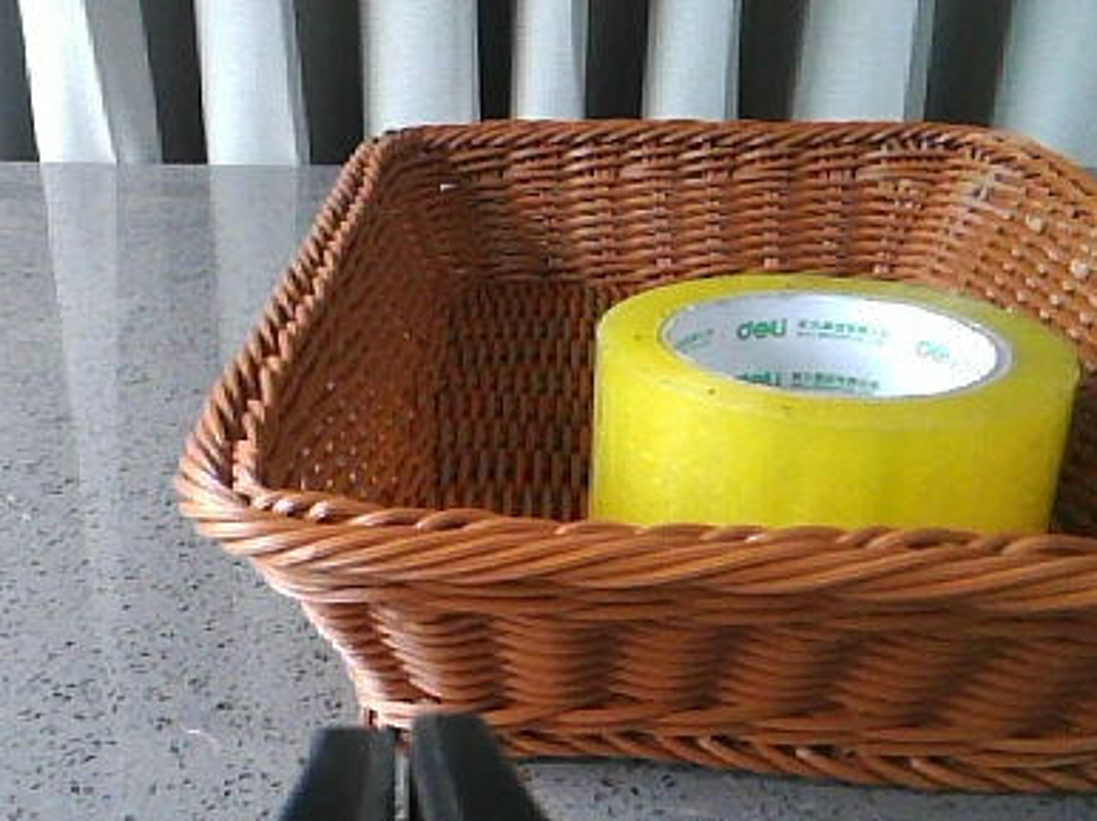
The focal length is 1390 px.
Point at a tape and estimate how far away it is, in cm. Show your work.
Pixel: (777, 396)
Edges: (596, 397), (1070, 405)
Size in pixels = √((1070 - 596)² + (405 - 397)²) = 474 px
Actual size ≈ 10.6 cm
Depth = focal length × actual size / size in pixels = 1390 × 10.6 / 474 = 31.1 cm
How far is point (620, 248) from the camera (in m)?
0.541
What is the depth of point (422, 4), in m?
0.709
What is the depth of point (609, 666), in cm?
27.0
